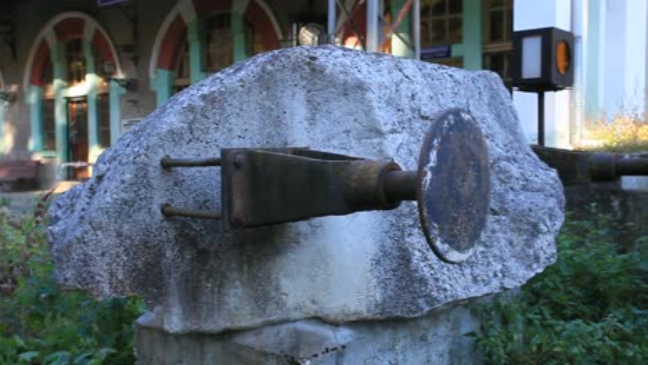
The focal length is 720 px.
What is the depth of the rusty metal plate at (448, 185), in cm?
160.9
